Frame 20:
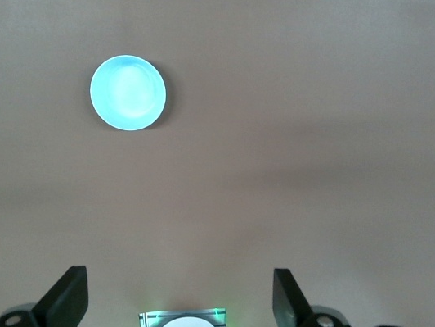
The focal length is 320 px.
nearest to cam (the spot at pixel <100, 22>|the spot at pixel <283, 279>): The spot at pixel <283, 279>.
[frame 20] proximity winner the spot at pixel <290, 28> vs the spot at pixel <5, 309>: The spot at pixel <290, 28>.
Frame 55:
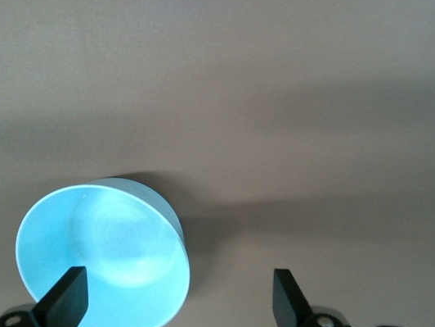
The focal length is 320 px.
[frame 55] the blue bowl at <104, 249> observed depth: 25.1 centimetres.
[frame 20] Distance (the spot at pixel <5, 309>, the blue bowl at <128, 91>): 54.4 centimetres.
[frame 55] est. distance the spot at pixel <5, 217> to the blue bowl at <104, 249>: 8.6 centimetres.
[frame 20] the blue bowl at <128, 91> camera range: 54.0 centimetres.
